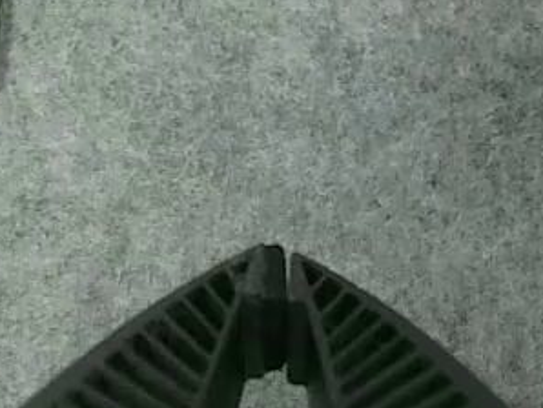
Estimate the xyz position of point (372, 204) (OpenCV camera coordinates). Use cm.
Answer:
(3.3, 0.0, 26.7)

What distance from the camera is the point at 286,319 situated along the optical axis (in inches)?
5.08

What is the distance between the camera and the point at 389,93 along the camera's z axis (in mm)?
267

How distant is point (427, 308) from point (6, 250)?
5.30 inches

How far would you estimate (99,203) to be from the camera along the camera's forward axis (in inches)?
10.54

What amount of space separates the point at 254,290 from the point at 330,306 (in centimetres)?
1.2

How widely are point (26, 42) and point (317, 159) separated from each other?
101 mm

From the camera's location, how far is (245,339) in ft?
0.409

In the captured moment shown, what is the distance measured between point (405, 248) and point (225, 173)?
0.208 feet

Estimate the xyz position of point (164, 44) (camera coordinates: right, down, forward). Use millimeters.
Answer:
(-35, -52, 268)

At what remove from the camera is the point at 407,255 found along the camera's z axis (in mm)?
267

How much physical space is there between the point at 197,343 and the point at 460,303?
166 mm

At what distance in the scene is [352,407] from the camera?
3.92 inches

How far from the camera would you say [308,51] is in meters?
0.267

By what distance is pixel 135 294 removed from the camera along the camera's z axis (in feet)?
0.876

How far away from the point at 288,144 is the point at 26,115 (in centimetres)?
8.4

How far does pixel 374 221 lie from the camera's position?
26.7 centimetres

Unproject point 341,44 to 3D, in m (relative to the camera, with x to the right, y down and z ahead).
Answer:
(0.023, -0.053, 0.268)
